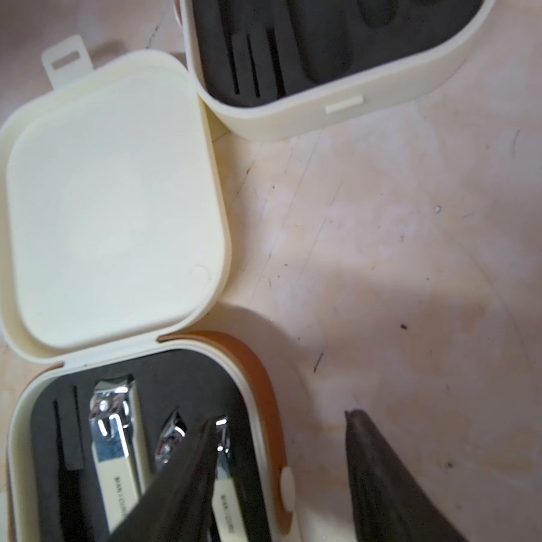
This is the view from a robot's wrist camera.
If this image were projected onto a see-through screen, is the stowed clippers at pixel (113, 436) on the right or left for viewers on the projector's side? Answer: Left
When packing items in order from the camera's right side to its left side, would the gripper be packed after the stowed clippers at pixel (113, 436)? Answer: No
If the image were cropped to keep only x >= width / 2, would the part of the filled cream case at pixel (118, 225) be cut out? Answer: Yes
